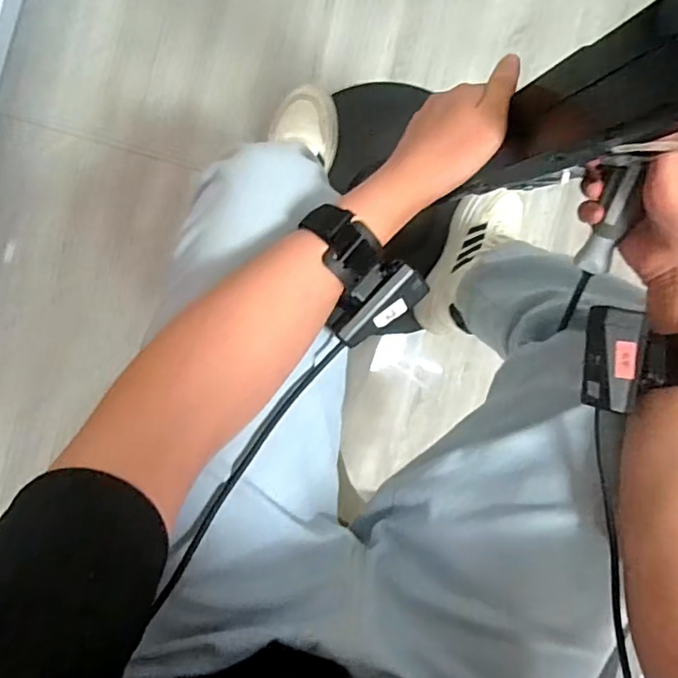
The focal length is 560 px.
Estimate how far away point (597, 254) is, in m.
0.429
